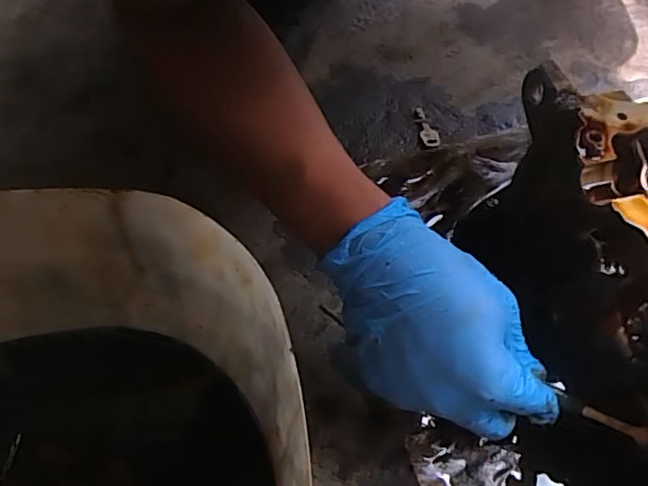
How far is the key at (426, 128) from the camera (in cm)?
47.0
